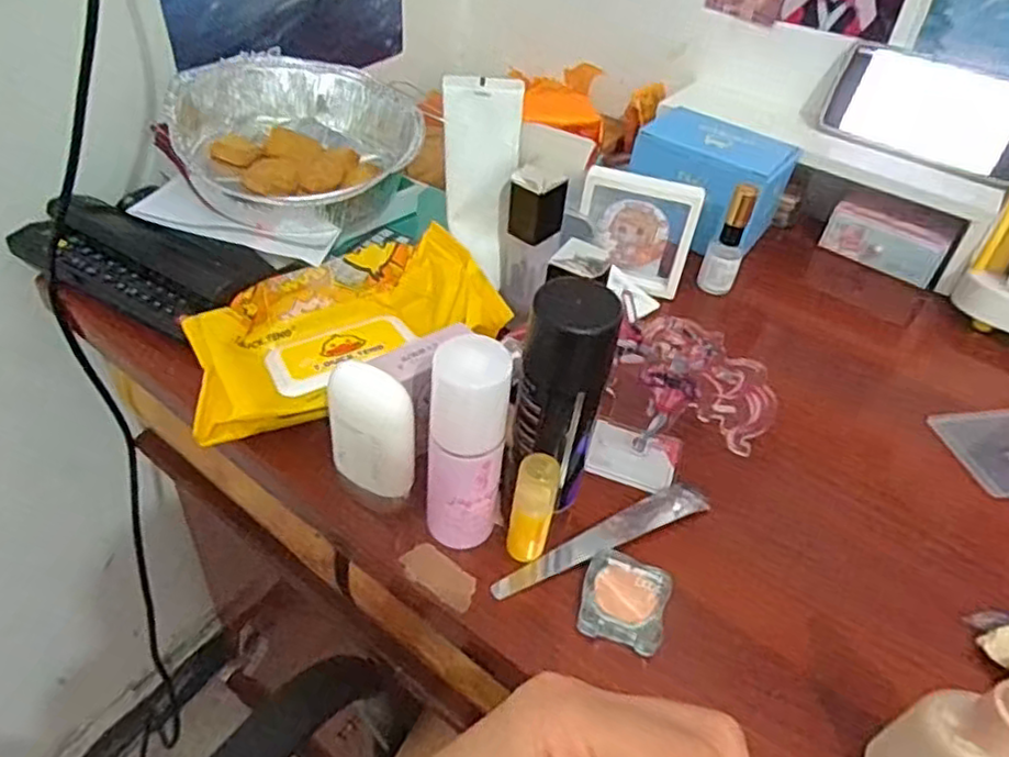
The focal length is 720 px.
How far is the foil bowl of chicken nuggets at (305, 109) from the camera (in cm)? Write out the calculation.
Opposite edges: (166, 129), (424, 129)
Real size ≈ 20.3 cm
Apparent size = 424 - 166 = 258 px
Distance from the camera = focal length * real size / apparent size = 720 * 20.3 / 258 = 56.7 cm
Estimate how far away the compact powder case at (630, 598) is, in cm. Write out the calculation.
Opposite edges: (581, 587), (665, 618)
Real size ≈ 4.7 cm
Apparent size = sqrt((665 - 581)^2 + (618 - 587)^2) = 90 px
Distance from the camera = focal length * real size / apparent size = 720 * 4.7 / 90 = 37.6 cm
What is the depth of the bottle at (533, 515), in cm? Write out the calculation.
Opposite edges: (543, 454), (521, 563)
Real size ≈ 5.8 cm
Apparent size = sqrt((543 - 521)^2 + (563 - 454)^2) = 111 px
Distance from the camera = focal length * real size / apparent size = 720 * 5.8 / 111 = 37.6 cm
